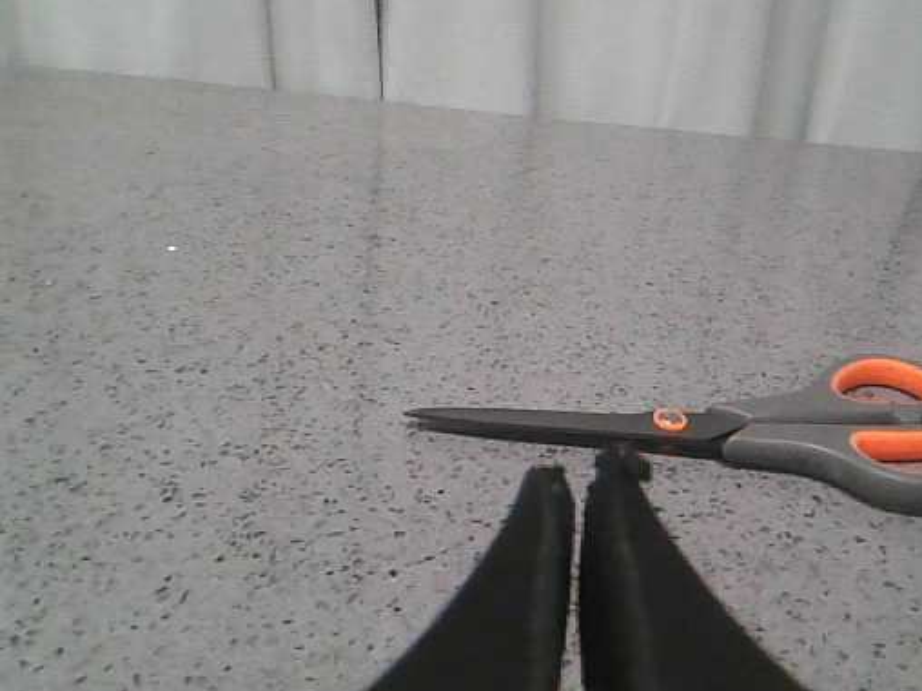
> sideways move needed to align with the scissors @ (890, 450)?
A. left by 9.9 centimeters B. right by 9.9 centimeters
B
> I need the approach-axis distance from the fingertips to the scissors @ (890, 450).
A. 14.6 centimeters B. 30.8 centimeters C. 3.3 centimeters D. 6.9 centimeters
A
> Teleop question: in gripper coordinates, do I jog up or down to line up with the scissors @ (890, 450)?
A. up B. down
B
